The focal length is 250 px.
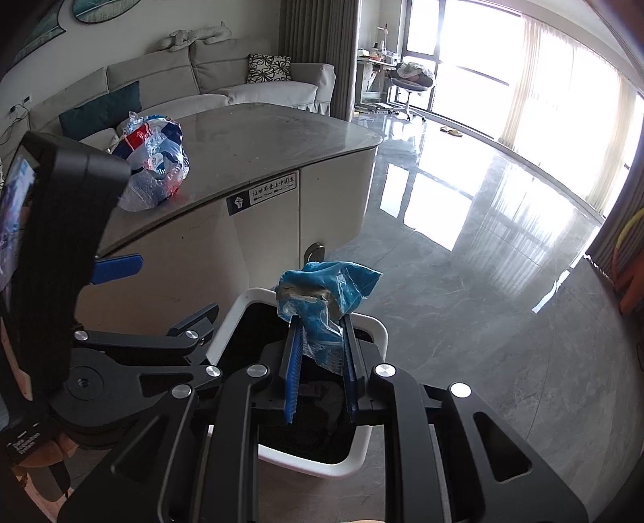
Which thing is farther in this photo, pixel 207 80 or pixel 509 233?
pixel 207 80

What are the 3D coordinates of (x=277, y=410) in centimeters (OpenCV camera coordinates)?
(-1.3, 4.3, 6.4)

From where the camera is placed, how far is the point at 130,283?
0.246 meters

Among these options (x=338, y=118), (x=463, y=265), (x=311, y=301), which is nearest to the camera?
(x=311, y=301)

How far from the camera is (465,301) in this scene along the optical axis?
685mm

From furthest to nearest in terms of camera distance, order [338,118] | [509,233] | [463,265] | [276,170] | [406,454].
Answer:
1. [338,118]
2. [509,233]
3. [463,265]
4. [276,170]
5. [406,454]

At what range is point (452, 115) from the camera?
2750mm

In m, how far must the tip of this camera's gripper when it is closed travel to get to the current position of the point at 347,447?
0.171

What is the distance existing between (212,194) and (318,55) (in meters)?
2.320

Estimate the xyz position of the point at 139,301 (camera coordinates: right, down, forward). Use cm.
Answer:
(-25.0, 5.1, 27.0)

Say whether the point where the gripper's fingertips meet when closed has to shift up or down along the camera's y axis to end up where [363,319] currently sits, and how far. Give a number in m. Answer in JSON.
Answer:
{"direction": "down", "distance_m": 0.034}

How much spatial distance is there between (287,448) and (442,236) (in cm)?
91.1

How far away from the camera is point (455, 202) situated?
3.802 ft

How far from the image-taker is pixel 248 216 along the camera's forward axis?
0.337 metres

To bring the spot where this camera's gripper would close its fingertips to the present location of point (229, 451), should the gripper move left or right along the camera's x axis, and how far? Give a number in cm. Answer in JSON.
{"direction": "left", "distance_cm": 2.3}

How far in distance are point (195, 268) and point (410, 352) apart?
520 mm

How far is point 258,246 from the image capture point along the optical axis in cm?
39.1

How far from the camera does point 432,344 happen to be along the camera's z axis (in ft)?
1.907

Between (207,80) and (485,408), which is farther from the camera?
(207,80)

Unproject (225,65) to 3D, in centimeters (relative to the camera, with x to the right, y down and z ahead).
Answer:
(-80.8, -167.5, 145.1)

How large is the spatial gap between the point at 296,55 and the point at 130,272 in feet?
8.670

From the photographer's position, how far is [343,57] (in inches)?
62.01

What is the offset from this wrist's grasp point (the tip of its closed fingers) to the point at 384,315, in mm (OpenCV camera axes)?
(170, 101, 520)

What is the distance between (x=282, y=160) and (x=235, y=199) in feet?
0.322

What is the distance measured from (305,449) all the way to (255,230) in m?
0.419

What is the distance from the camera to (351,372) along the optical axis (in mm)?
81

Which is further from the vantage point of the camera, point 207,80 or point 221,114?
point 207,80
